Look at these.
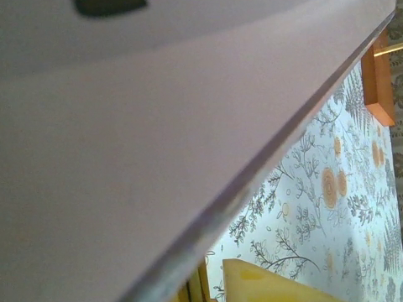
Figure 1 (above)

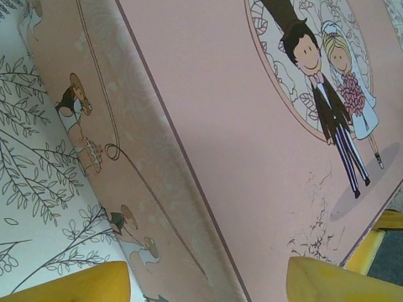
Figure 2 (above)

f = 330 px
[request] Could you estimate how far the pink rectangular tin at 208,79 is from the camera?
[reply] ~121 mm
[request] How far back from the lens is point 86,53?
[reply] ~124 mm
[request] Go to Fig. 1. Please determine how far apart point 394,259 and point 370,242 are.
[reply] ~147 mm
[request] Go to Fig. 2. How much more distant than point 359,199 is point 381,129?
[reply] ~33 mm
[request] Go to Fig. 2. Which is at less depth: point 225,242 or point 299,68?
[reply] point 225,242
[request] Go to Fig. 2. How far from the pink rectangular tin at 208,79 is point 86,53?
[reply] ~48 mm
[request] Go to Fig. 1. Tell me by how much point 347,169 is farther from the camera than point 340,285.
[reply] ~58 mm
